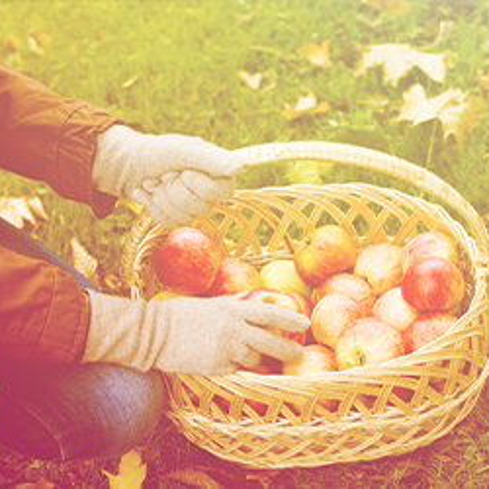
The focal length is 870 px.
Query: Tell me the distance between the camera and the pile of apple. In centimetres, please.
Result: 108.2 centimeters
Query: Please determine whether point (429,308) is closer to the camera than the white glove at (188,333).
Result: No
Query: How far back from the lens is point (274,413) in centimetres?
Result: 89.0 centimeters
